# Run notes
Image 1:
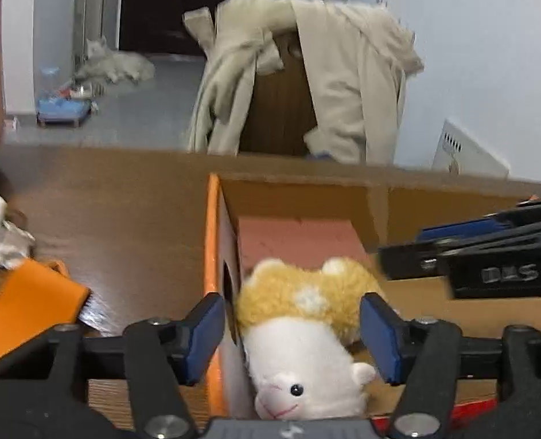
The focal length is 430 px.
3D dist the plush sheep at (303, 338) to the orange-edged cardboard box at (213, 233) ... 0.088 meters
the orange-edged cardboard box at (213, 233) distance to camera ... 0.271 meters
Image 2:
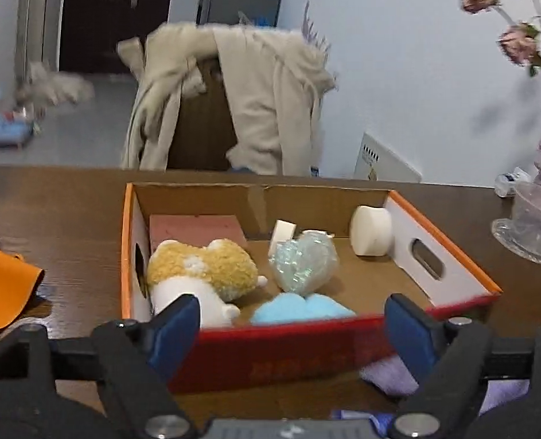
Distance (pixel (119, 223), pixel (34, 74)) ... 3.631 meters
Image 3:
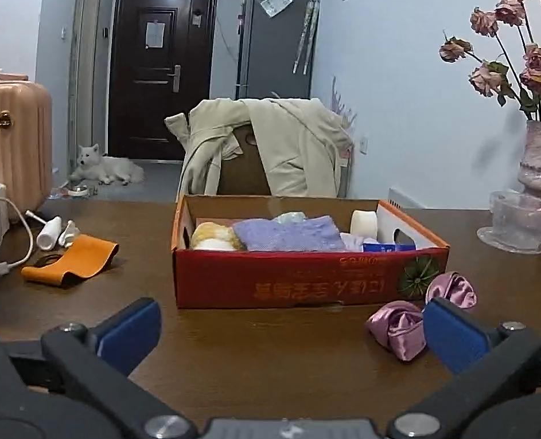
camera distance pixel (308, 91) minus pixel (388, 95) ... 1.375 meters
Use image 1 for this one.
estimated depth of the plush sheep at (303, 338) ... 0.234 meters
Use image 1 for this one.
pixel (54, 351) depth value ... 0.090 meters
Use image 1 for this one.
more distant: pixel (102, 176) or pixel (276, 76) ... pixel (276, 76)
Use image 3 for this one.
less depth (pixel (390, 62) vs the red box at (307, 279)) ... the red box at (307, 279)
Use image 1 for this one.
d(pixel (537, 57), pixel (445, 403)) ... 1.232 meters
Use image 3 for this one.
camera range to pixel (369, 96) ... 2.071 meters
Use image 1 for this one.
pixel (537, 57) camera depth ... 0.954 meters
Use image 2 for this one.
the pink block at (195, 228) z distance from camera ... 0.455 meters
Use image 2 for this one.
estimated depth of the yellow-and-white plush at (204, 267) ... 0.364 meters
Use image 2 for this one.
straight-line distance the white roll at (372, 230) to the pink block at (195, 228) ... 0.200 meters
